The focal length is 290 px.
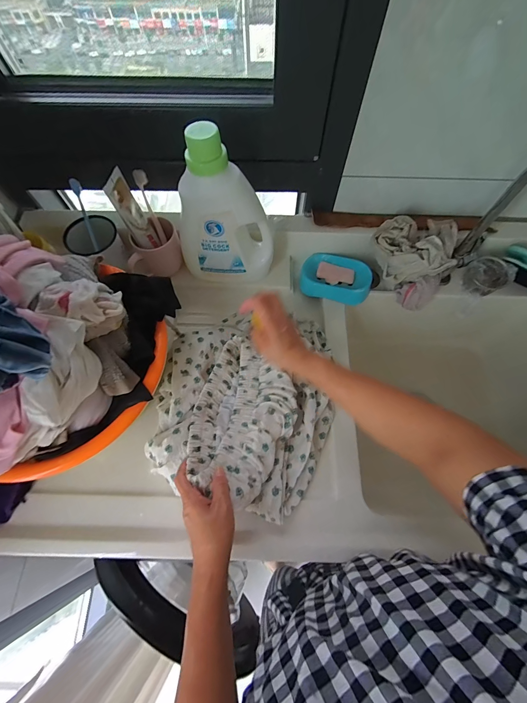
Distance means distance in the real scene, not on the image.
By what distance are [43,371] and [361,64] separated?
537 mm

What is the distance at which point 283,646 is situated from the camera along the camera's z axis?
25.6cm

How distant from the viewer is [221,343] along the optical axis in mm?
545

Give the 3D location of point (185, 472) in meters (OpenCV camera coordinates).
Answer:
(-0.110, 0.171, 0.414)

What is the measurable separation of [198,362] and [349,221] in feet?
1.362

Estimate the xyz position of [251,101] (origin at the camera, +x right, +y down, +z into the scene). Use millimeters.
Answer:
(-18, -379, 444)

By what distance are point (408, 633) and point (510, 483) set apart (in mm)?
146

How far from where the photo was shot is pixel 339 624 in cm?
24.9

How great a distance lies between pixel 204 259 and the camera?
1.833ft

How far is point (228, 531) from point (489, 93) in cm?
73.4

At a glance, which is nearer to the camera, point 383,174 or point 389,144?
point 389,144

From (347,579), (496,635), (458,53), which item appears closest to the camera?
(496,635)

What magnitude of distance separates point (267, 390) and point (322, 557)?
26.4cm

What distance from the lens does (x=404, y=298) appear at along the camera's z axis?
582 millimetres

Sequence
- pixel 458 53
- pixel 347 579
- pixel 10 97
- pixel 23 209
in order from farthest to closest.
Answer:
1. pixel 23 209
2. pixel 10 97
3. pixel 458 53
4. pixel 347 579

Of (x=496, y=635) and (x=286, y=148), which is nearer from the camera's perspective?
(x=496, y=635)

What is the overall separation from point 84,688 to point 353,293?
0.877 metres

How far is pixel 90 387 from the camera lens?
35.2 centimetres

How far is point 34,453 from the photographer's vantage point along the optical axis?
0.366m

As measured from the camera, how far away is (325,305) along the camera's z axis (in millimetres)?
604

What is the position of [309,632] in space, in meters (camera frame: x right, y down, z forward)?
(0.039, 0.235, 0.245)

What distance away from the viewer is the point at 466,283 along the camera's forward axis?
0.606m
